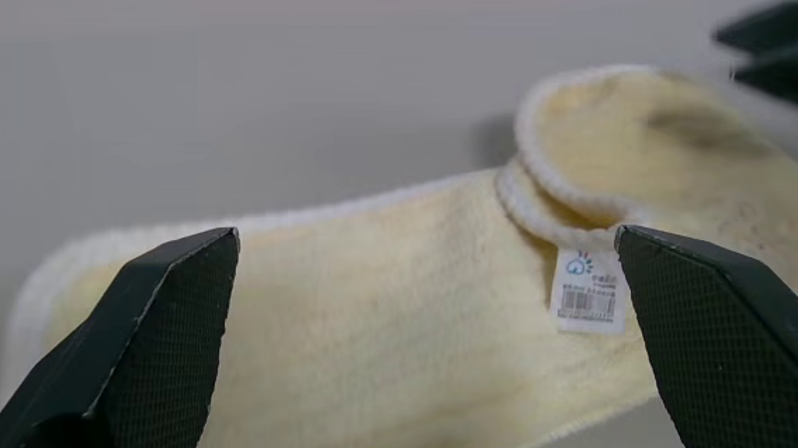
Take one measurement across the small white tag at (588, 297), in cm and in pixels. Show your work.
Actual span ≈ 2.9 cm
Opposite edges: (586, 332), (591, 252)
Span in pixels = √((591 - 586)² + (332 - 252)²) = 80 px
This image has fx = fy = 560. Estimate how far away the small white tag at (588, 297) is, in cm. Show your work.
Depth = focal length · actual span / span in pixels = 560 · 2.9 / 80 = 20.3 cm
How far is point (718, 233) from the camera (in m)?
0.23
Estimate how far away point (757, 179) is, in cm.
24.8
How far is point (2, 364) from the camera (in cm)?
16.2
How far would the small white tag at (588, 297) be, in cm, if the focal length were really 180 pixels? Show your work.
Depth = focal length · actual span / span in pixels = 180 · 2.9 / 80 = 6.5 cm
